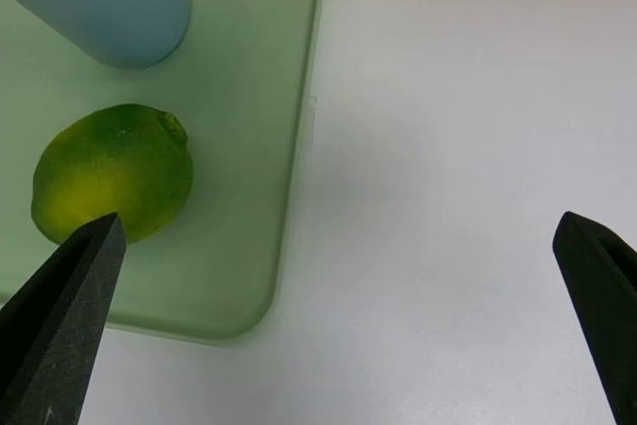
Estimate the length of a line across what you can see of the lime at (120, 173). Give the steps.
Real size ≈ 7.6 cm
Endpoints: (34, 173), (193, 173)
Size in pixels = 193 − 34 = 159 px
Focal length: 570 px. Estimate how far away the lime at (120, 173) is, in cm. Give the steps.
Depth = focal length × real size ÷ size in pixels = 570 × 7.6 ÷ 159 = 27.2 cm
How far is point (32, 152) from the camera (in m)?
0.329
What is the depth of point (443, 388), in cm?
29.6
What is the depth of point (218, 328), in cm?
31.1
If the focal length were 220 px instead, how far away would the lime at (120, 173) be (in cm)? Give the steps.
Depth = focal length × real size ÷ size in pixels = 220 × 7.6 ÷ 159 = 10.5 cm
